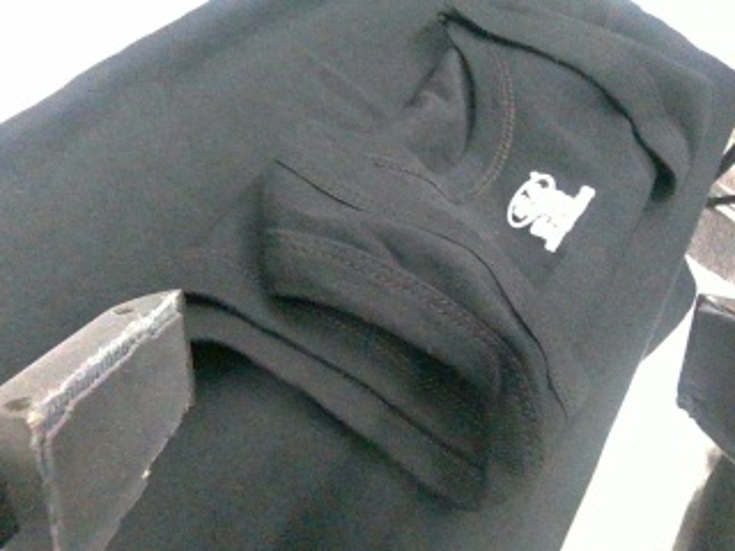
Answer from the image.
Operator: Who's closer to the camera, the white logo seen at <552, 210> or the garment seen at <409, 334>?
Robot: garment
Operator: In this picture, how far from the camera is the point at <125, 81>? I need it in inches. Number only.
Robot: 7.2
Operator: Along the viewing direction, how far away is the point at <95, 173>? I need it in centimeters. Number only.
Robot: 16.5
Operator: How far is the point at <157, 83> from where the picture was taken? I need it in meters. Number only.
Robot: 0.186
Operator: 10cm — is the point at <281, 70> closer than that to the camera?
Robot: no
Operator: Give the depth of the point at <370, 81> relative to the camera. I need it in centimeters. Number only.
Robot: 20.7
